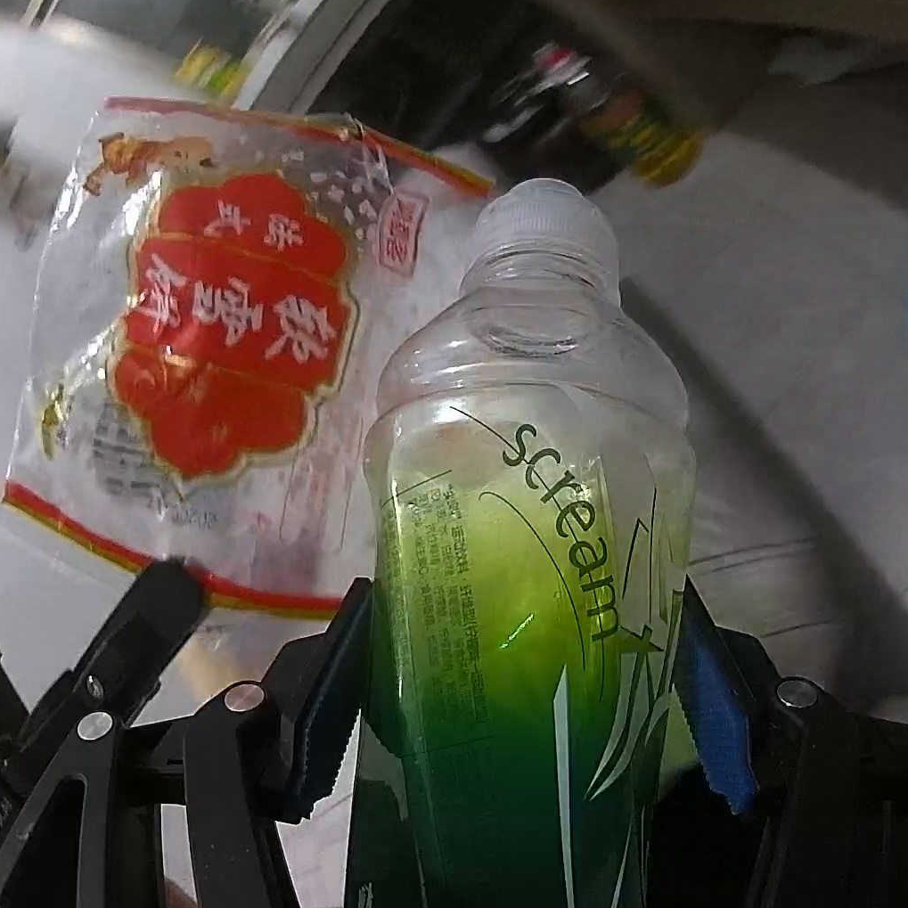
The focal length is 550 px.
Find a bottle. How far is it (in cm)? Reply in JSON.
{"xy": [527, 449], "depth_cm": 9.3}
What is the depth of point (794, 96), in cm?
78.3
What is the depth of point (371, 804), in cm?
8.3
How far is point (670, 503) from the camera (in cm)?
10.0
